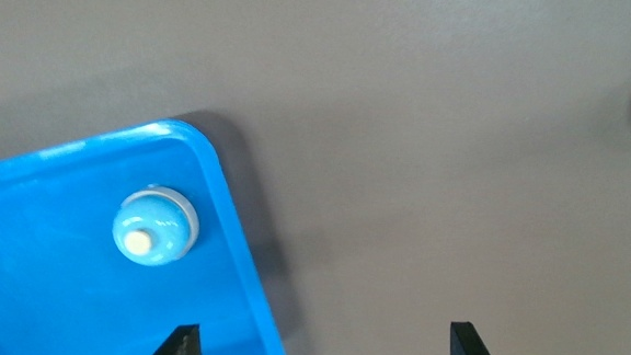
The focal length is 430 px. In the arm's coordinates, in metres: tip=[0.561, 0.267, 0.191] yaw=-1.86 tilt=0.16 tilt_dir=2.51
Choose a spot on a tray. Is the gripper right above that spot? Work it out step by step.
Tray: pixel (236, 242)
Spot straight below the gripper: (350, 188)
Error right in the picture ~ -0.088 m
Error up in the picture ~ -0.035 m
Picture right, in the arm's axes = (cos(yaw), sin(yaw)) = (cos(-1.86), sin(-1.86)) = (-0.285, -0.958)
Picture up, in the arm's axes = (-sin(yaw), cos(yaw)) = (0.958, -0.285)
Move = error right * picture right + error up * picture up = -0.088 * (-0.285, -0.958) + (-0.035) * (0.958, -0.285) = (-0.008, 0.094) m
Target = tip + move = (0.561, 0.267) + (-0.008, 0.094) = (0.553, 0.361) m
Length of the move = sqrt((-0.008)**2 + 0.094**2) = 0.094 m
Lined up (within 0.02 m)? 0.094 >= 0.02, so no
